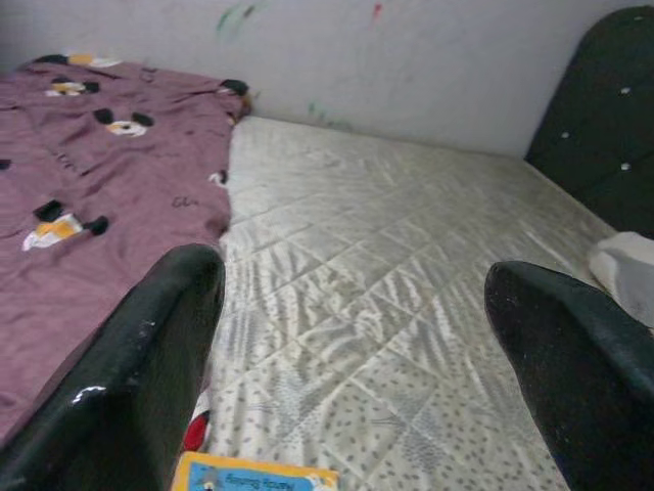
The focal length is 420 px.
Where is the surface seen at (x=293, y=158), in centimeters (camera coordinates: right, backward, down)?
(-9.2, -109.3, -22.9)

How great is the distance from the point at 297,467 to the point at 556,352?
0.404 meters

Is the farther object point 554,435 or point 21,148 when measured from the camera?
point 21,148

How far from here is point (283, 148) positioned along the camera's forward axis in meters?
1.131

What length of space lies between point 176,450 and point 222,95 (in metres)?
1.243

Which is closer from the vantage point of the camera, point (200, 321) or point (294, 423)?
point (200, 321)

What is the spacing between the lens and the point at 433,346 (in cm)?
62.0

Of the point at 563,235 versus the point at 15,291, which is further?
the point at 563,235

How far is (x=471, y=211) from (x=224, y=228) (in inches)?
24.99

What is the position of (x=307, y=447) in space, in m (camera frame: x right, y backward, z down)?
(-0.024, -0.450, 0.219)

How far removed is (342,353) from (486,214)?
66.9 cm

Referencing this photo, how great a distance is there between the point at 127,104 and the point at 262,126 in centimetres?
36.7

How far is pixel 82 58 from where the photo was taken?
1139mm

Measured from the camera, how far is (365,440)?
470 millimetres

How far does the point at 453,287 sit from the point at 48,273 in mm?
634

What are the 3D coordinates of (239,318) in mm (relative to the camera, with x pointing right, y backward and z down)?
(-126, -585, 103)

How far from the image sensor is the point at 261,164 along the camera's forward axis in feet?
3.337

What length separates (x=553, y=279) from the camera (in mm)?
80

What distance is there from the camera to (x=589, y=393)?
65mm

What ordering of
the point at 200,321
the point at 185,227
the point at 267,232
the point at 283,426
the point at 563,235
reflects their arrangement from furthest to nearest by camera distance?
the point at 563,235 → the point at 267,232 → the point at 185,227 → the point at 283,426 → the point at 200,321

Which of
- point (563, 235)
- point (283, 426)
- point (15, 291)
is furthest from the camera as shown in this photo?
point (563, 235)

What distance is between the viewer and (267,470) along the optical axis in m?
0.404

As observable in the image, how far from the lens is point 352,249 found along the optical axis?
0.792m
